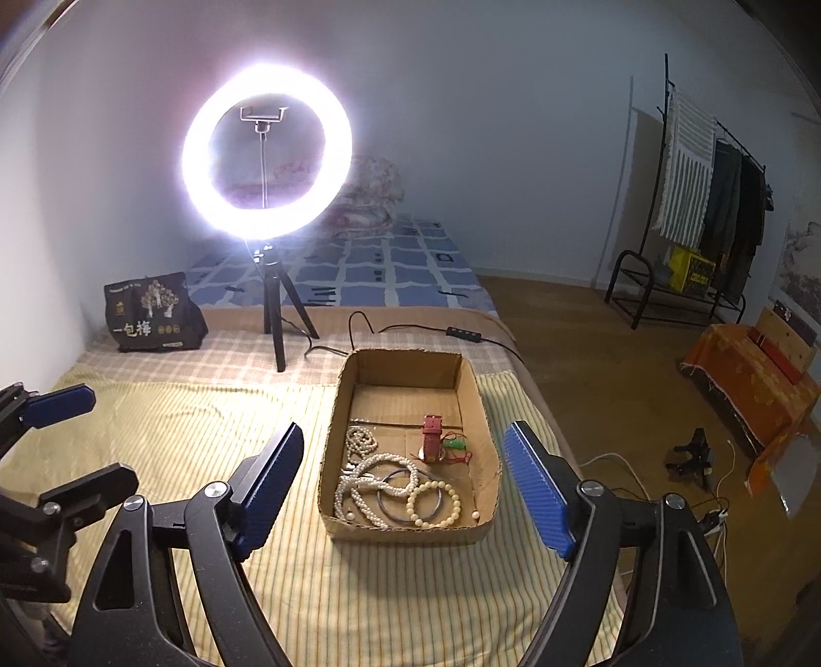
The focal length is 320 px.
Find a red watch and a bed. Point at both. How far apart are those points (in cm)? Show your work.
Red watch: pixel (432, 436), depth ≈ 33.4 cm
Bed: pixel (216, 442), depth ≈ 35.6 cm
Offset in the image plane ≈ 28.5 cm
Depth offset = 35.6 − 33.4 = 2.2 cm
Distance = √(offset in the image plane² + depth offset²) = √(28.5² + 2.2²) = 28.6 cm
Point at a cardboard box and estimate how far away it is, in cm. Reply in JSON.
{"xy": [411, 531], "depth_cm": 23.6}
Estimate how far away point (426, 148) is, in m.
1.426
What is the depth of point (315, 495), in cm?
31.6
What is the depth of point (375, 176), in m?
1.050
